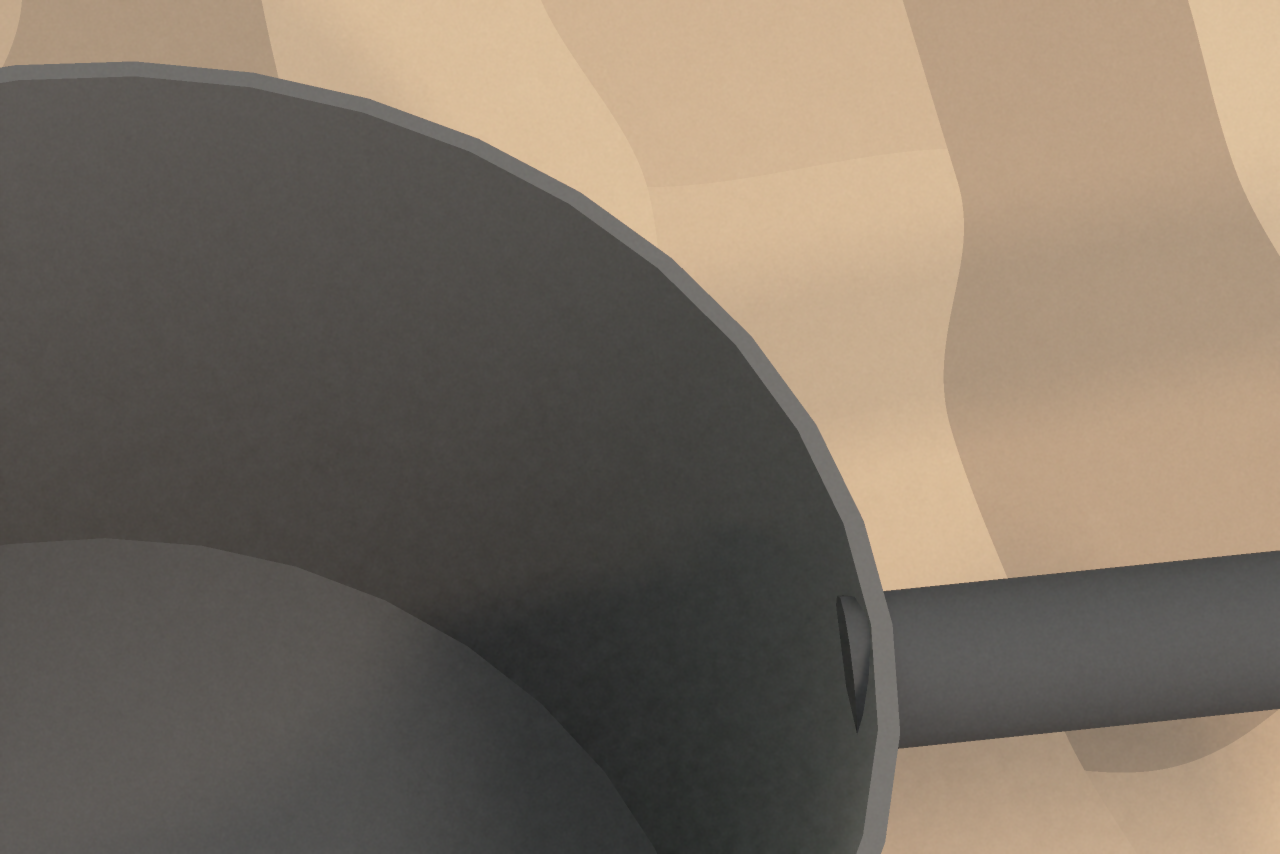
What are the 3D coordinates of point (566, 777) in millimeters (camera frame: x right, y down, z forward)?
(-12, 58, 606)

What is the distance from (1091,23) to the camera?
0.742 meters

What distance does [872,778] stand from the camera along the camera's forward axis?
0.481 meters

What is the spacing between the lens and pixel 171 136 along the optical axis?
0.547 m

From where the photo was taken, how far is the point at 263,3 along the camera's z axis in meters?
0.710

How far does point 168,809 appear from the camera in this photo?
59.1 centimetres

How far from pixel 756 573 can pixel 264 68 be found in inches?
8.03

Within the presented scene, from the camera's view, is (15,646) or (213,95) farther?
(15,646)

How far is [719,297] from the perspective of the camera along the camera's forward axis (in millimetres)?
681

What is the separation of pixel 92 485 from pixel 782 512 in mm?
140

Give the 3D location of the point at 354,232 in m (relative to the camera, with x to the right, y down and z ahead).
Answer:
(-0.044, -0.030, 0.559)

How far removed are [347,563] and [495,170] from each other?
10.5 centimetres

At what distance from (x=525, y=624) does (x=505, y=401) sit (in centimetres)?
4.9

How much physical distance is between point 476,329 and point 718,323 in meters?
0.053

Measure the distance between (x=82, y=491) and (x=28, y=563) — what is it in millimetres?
17

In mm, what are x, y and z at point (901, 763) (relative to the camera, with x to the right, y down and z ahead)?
(44, 57, 623)

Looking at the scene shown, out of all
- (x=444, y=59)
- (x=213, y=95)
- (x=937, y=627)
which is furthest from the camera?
(x=444, y=59)

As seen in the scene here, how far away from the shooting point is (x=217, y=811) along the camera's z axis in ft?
1.942

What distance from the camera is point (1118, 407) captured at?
680 millimetres

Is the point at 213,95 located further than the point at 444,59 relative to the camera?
No

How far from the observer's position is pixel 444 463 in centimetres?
59.0

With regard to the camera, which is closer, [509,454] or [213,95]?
[213,95]

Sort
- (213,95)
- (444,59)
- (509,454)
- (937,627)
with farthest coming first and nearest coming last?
(444,59)
(509,454)
(213,95)
(937,627)
